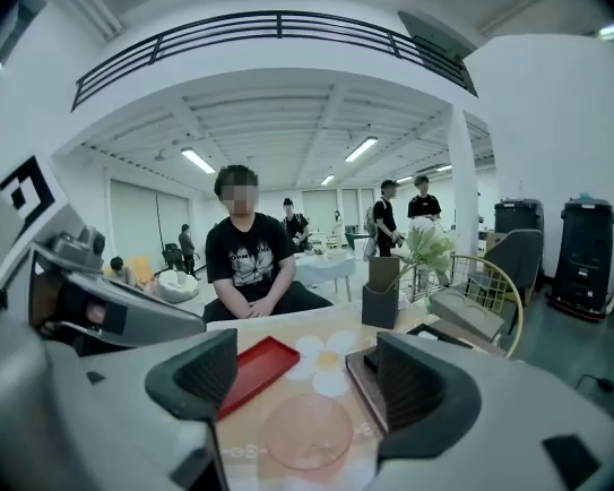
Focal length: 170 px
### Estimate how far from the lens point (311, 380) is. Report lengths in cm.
25.0 centimeters.

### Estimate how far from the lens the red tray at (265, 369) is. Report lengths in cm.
27.9 centimeters.

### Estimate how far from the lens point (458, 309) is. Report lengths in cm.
43.5 centimeters.

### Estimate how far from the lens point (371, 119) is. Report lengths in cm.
238.4 centimeters.

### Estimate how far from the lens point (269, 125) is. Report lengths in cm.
234.5 centimeters.

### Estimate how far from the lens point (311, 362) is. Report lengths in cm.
29.3 centimeters.

